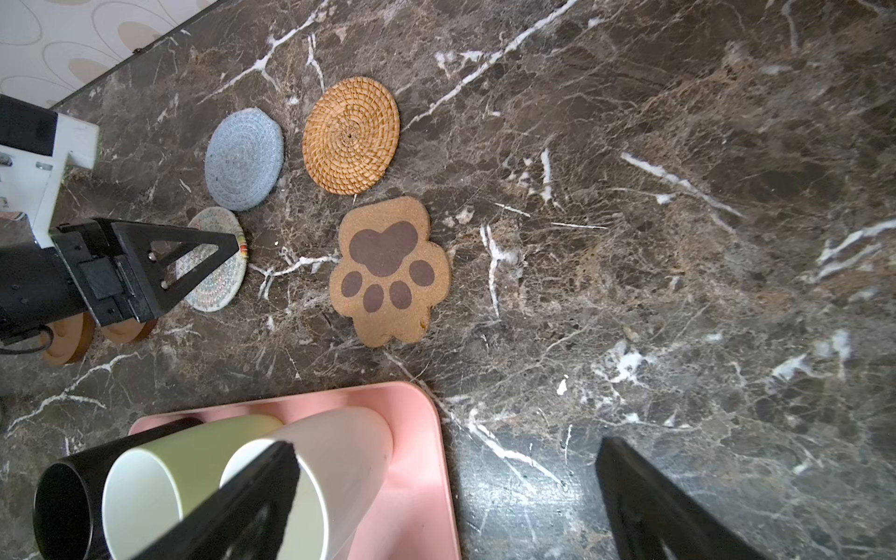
**Question:** To close the sideways distance to the light green cup, should the arm shift right or left as seen by the wrist camera?
a) left b) right
**Answer:** a

**Question:** With col = 1 - int(2 * x / width), which index would the light green cup get, column 1 or column 0?
a) column 1 b) column 0
**Answer:** a

